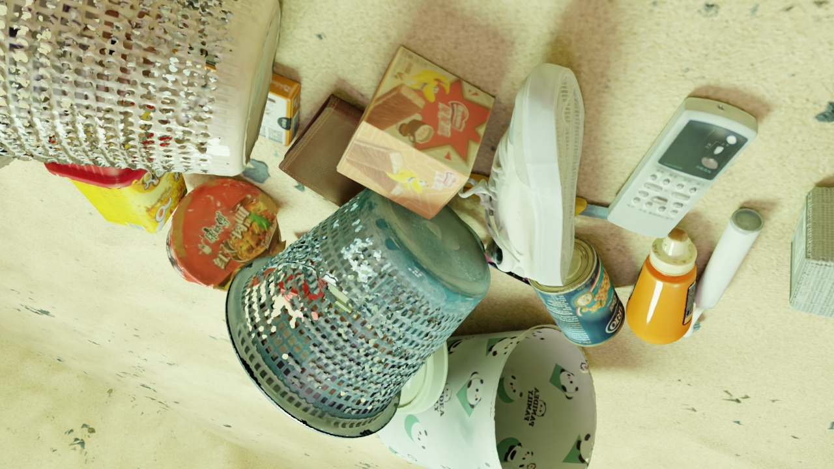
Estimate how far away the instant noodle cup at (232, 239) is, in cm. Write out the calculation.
Opposite edges: (166, 243), (284, 243)
True span parallel to the image plane ≈ 14.9 cm
Span in pixels = 284 − 166 = 118 px
Focal length ≈ 600 px
Distance from the camera = focal length × true span ÷ span in pixels = 600 × 14.9 ÷ 118 = 75.8 cm
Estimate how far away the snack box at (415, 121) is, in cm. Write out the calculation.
Opposite edges: (453, 74), (389, 199)
True span parallel to the image plane ≈ 11.9 cm
Span in pixels = √((453 − 389)² + (199 − 74)²) = 140 px
Distance from the camera = focal length × true span ÷ span in pixels = 600 × 11.9 ÷ 140 = 51.0 cm
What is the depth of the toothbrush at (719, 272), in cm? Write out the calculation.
Opposite edges: (757, 211), (684, 335)
True span parallel to the image plane ≈ 14.6 cm
Span in pixels = √((757 − 684)² + (335 − 211)²) = 144 px
Distance from the camera = focal length × true span ÷ span in pixels = 600 × 14.6 ÷ 144 = 60.8 cm
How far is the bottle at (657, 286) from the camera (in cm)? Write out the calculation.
Opposite edges: (675, 227), (654, 344)
True span parallel to the image plane ≈ 12.0 cm
Span in pixels = √((675 − 654)² + (344 − 227)²) = 119 px
Distance from the camera = focal length × true span ÷ span in pixels = 600 × 12.0 ÷ 119 = 60.5 cm
